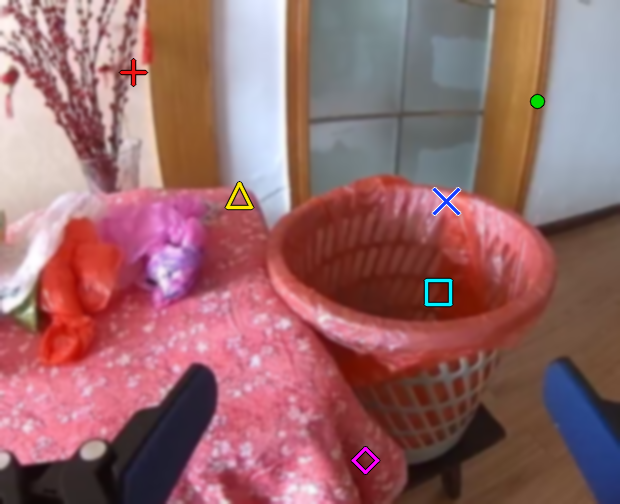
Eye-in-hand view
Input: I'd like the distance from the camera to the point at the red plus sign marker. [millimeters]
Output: 843 millimetres
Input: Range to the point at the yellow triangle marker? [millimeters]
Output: 514 millimetres
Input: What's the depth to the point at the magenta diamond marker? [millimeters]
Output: 267 millimetres
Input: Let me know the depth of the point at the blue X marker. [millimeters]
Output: 465 millimetres
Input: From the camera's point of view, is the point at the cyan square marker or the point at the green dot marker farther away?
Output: The point at the green dot marker
